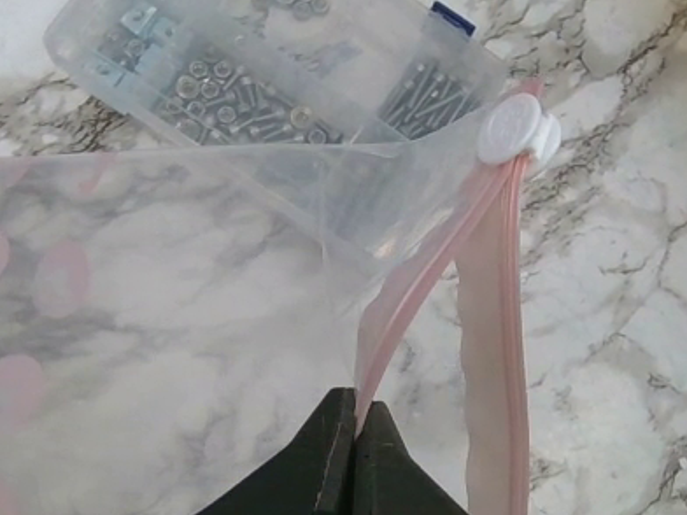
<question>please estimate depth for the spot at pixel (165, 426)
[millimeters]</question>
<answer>Approx. 359 mm</answer>
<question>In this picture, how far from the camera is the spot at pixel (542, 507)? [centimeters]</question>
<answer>Approx. 37.2 cm</answer>
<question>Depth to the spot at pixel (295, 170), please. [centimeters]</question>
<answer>Approx. 38.9 cm</answer>
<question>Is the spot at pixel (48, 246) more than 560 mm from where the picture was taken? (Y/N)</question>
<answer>N</answer>
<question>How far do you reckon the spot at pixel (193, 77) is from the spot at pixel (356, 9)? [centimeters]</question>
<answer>Approx. 10.2 cm</answer>
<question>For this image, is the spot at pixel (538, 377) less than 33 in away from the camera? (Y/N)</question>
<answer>Y</answer>
